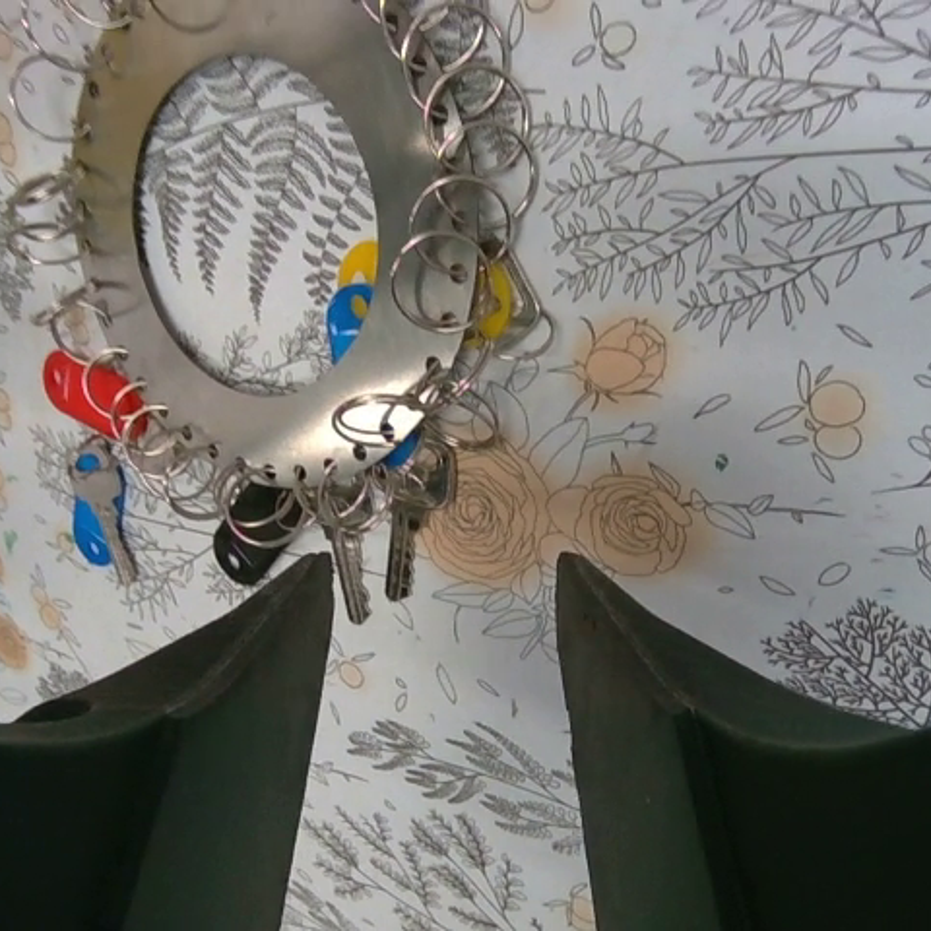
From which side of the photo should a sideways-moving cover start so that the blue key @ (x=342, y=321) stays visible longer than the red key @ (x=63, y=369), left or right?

left

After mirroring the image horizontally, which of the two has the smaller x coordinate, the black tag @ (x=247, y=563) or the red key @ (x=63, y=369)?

the black tag

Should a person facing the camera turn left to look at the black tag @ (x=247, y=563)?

no

